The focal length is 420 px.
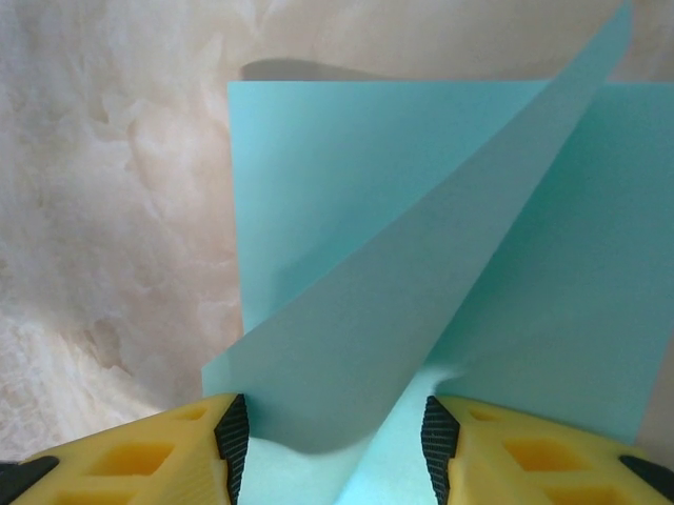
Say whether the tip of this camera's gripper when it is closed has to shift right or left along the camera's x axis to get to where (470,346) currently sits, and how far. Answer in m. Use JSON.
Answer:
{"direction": "right", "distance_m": 0.026}

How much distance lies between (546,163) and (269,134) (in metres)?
0.063

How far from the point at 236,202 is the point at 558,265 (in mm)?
81

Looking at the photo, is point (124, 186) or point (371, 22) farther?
point (124, 186)

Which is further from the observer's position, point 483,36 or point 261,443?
point 261,443

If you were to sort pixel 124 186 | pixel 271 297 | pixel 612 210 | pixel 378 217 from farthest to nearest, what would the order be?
pixel 124 186 → pixel 271 297 → pixel 378 217 → pixel 612 210

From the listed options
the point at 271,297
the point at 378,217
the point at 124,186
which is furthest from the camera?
the point at 124,186

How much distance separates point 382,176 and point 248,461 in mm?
77

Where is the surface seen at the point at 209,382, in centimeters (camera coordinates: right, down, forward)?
(-2.9, 2.9, 9.4)

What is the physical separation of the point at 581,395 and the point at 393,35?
73 millimetres

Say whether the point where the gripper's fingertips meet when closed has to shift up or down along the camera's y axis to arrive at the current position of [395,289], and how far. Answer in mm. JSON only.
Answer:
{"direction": "up", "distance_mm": 29}

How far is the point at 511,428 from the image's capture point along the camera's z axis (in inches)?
2.84

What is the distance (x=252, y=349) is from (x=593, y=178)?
7.2cm

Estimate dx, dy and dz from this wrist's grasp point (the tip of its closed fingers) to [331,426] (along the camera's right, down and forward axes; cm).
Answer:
(-0.2, 0.4, 0.4)

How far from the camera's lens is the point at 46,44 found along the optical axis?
15.7 centimetres

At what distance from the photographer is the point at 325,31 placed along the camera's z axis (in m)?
0.084

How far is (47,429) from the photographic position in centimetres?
30.7

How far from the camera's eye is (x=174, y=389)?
166mm

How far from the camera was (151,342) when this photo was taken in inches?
6.58

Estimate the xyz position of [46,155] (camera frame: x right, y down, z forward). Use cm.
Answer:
(-12.9, -4.5, 18.3)

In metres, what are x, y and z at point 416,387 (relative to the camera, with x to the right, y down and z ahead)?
(0.018, 0.029, 0.092)

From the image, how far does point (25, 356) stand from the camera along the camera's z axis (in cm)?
29.2

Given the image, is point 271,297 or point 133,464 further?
point 271,297

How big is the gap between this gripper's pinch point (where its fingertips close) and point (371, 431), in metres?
0.011

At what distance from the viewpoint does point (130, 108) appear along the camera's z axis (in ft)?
0.439

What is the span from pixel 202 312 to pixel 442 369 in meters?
0.085

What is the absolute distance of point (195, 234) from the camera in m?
0.130
